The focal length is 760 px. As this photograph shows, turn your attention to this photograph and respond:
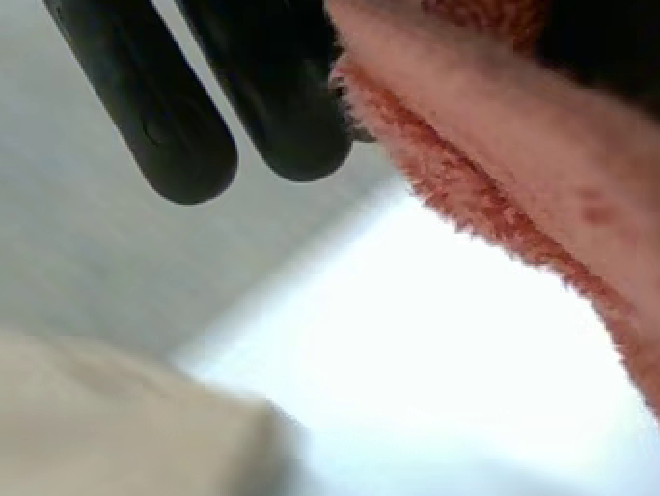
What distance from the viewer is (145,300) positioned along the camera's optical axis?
58.1cm

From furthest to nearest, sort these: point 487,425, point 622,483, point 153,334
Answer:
1. point 153,334
2. point 487,425
3. point 622,483

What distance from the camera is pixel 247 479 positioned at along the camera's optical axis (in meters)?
0.278

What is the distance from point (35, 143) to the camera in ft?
1.768

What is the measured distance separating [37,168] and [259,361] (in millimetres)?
212

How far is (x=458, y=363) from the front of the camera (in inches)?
13.47

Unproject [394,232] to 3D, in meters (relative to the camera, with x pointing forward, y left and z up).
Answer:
(0.528, -0.046, 0.011)

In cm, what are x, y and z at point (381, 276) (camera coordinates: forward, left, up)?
(47.6, -3.3, -1.8)

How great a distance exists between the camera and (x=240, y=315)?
0.580m

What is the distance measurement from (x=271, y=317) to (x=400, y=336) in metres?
0.161

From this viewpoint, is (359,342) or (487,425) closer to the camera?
(487,425)

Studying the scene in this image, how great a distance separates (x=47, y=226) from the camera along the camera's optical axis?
1.802 feet

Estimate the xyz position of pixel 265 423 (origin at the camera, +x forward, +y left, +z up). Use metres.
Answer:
(0.301, 0.024, -0.067)

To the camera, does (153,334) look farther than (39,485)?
Yes

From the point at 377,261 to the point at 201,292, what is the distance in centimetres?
16.1

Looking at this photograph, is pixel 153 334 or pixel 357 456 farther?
pixel 153 334

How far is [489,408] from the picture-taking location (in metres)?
0.303

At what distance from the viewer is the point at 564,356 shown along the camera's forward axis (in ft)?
0.983

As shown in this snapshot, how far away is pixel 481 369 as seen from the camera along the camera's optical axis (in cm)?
32.6

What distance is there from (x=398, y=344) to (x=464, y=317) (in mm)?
39

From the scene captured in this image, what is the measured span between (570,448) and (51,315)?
1.347ft

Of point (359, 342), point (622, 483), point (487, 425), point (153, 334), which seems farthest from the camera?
point (153, 334)

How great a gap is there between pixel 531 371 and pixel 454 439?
41 millimetres
